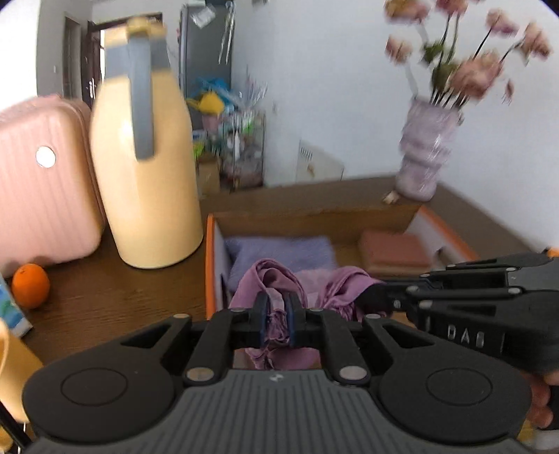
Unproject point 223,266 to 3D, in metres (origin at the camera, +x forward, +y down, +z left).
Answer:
(0.289, 0.037, 0.061)

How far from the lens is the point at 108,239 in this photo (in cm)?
37.0

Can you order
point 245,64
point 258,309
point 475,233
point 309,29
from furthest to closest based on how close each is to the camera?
point 245,64
point 309,29
point 475,233
point 258,309

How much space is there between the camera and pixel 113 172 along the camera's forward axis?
25.2 centimetres

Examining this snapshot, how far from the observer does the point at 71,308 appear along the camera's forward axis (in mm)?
251

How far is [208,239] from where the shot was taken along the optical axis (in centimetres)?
28.3

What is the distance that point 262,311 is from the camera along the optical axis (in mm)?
107

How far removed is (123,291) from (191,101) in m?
2.554

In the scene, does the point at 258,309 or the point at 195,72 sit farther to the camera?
the point at 195,72

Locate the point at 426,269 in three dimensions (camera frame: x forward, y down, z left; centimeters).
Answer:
(33.6, 5.2, -21.7)

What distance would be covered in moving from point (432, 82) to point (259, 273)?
1.769 ft

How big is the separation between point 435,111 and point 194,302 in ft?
1.914

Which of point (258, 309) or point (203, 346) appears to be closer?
point (203, 346)

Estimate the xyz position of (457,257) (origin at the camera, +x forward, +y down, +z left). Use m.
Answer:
(0.301, 0.032, -0.252)

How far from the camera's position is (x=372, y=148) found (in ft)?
3.289

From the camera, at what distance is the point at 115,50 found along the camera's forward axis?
188 mm

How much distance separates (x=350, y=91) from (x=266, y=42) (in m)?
1.079

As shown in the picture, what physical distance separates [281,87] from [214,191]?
37.91 inches

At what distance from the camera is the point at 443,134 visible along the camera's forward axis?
0.467 m

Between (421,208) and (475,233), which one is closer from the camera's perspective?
(421,208)

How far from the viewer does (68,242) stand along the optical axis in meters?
0.293

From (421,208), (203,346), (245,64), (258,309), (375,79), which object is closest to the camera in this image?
(203,346)

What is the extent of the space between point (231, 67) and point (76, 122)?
2.728 meters
